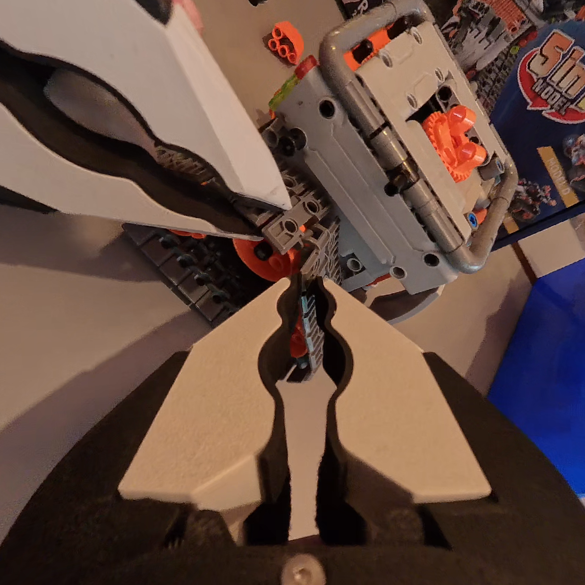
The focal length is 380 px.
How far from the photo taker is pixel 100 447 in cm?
7.0

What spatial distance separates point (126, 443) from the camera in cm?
7.1

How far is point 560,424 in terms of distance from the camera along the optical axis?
0.22 m

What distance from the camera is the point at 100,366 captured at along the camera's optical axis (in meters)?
0.17

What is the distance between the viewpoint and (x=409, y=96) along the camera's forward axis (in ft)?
0.46

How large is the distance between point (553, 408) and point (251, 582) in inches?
10.18

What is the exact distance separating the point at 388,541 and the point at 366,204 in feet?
0.37

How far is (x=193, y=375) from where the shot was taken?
8.7cm

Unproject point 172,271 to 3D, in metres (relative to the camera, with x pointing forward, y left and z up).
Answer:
(0.194, 0.059, 0.009)

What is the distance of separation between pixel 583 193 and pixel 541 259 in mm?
181

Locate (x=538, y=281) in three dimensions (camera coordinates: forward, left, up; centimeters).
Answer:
(39.4, -26.2, 0.9)

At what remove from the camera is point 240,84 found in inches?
10.55

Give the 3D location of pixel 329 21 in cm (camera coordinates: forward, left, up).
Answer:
(34.7, -3.4, 23.3)

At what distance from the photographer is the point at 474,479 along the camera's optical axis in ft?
0.20

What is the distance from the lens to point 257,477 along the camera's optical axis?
0.07 metres
